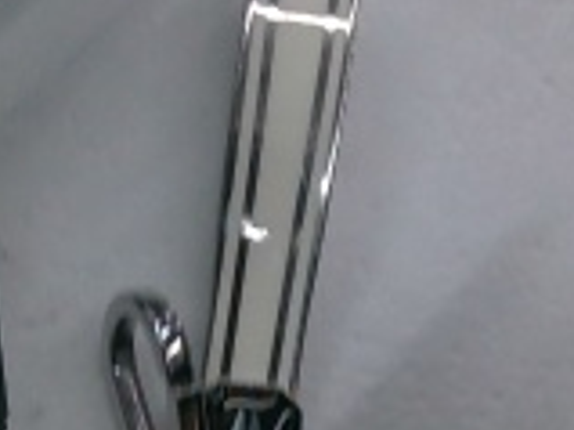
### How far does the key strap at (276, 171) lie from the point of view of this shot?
4.9 inches

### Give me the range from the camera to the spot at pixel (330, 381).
5.0 inches

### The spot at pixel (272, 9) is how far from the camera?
5.1 inches

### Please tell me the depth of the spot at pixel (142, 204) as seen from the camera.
5.1 inches

